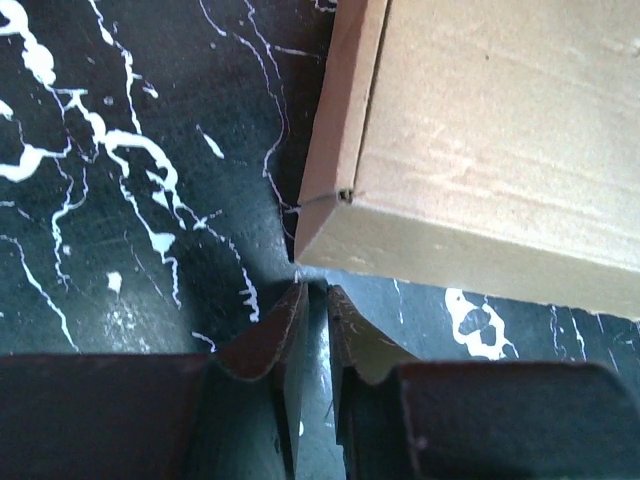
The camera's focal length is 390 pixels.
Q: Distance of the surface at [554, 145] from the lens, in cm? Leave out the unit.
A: 12.1
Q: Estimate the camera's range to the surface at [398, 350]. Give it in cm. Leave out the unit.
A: 8.6
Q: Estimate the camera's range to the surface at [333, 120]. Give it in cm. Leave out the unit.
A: 11.8
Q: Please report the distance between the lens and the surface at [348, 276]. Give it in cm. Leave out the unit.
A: 15.8
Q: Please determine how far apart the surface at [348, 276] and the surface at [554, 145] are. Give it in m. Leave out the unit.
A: 0.085
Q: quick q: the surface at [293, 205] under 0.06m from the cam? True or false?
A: False
